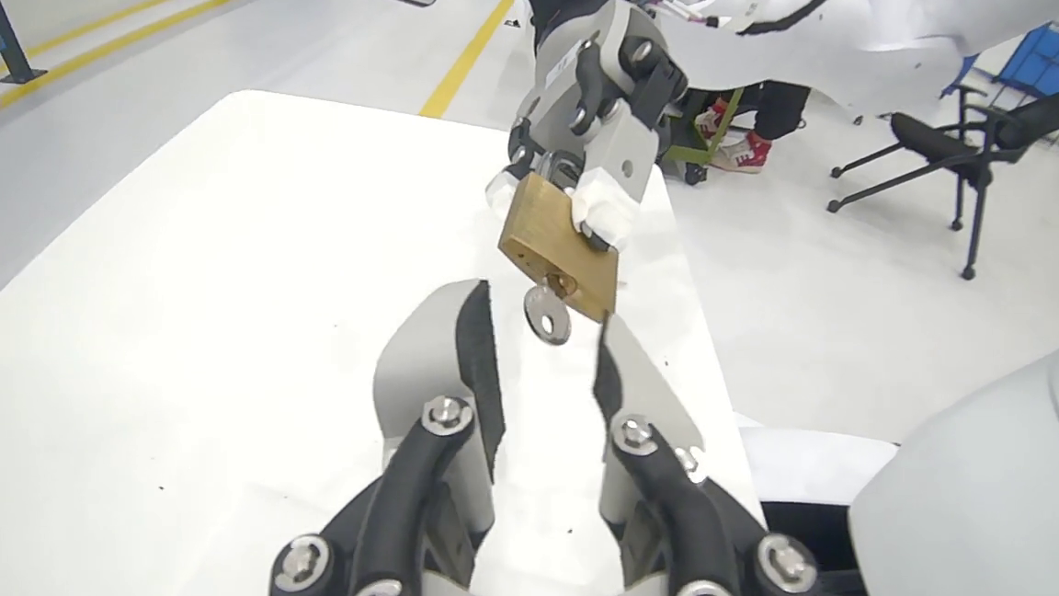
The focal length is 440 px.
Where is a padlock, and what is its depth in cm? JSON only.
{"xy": [552, 245], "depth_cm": 13.6}
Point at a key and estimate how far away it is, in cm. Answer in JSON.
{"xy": [549, 319], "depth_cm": 12.7}
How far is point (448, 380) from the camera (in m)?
0.097
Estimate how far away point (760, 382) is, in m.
1.231
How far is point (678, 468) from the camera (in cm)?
8.4
